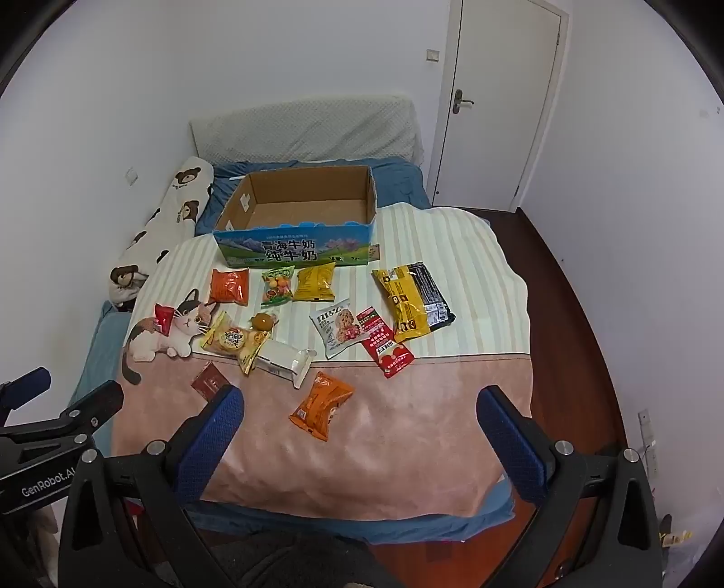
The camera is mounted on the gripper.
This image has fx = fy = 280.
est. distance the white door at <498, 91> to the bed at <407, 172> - 98 centimetres
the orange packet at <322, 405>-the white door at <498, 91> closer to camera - the orange packet
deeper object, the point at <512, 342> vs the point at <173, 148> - the point at <173, 148>
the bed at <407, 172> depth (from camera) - 154 centimetres
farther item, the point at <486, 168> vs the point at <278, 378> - the point at <486, 168>
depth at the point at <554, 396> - 121 centimetres
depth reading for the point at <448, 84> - 133 centimetres
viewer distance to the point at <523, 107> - 139 centimetres
